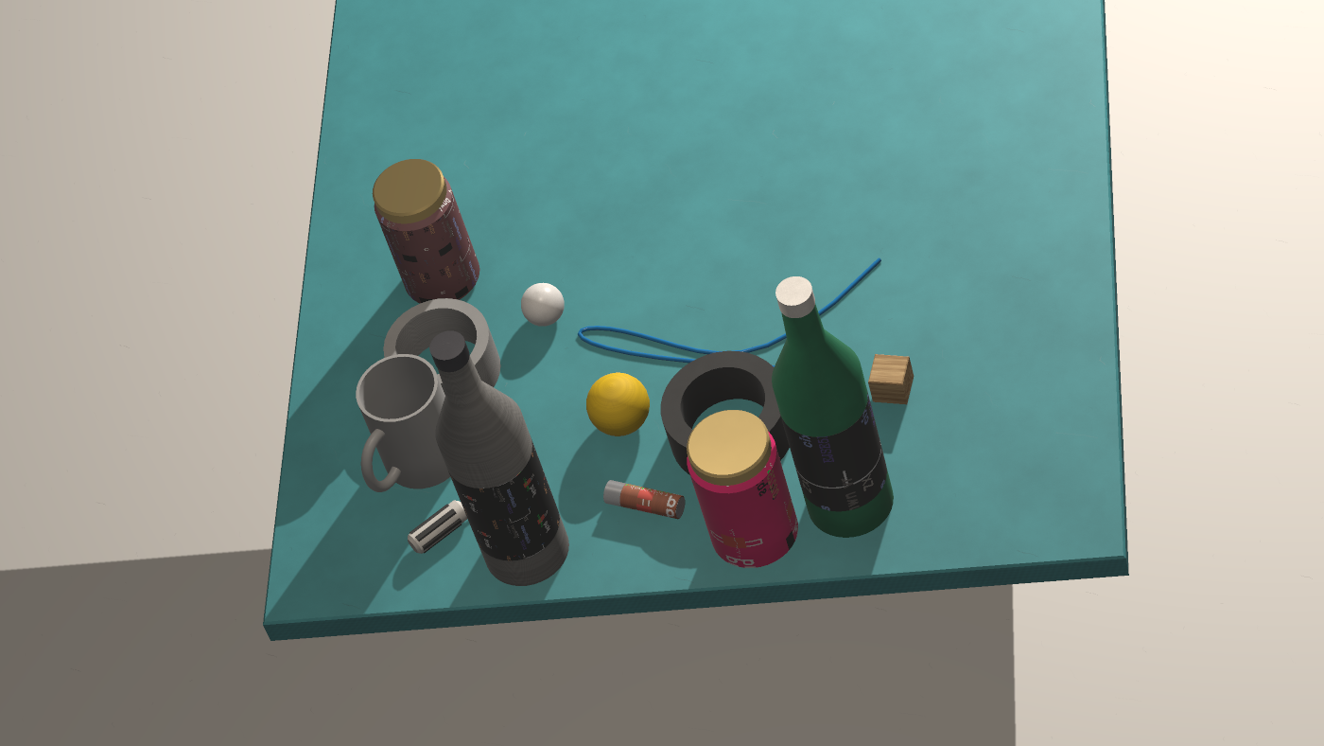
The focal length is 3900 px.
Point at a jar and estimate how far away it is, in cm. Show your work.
Pixel: (425, 231)
Edges: (398, 161), (449, 297)
Size in pixels = √((449 − 398)² + (297 − 161)²) = 145 px
Actual size ≈ 14.0 cm
Distance = focal length × actual size ÷ size in pixels = 3900 × 14.0 ÷ 145 = 376.6 cm
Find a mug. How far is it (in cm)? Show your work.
Pixel: (402, 422)
Edges: (397, 354), (407, 486)
Size in pixels = √((407 − 397)² + (486 − 354)²) = 132 px
Actual size ≈ 12.0 cm
Distance = focal length × actual size ÷ size in pixels = 3900 × 12.0 ÷ 132 = 354.5 cm
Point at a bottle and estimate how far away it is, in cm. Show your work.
Pixel: (828, 420)
Edges: (781, 418), (868, 394)
Size in pixels = √((868 − 781)² + (418 − 394)²) = 90 px
Actual size ≈ 7.5 cm
Distance = focal length × actual size ÷ size in pixels = 3900 × 7.5 ÷ 90 = 325.0 cm
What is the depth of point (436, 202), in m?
3.52
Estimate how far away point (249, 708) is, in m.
4.33
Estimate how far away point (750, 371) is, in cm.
344.7
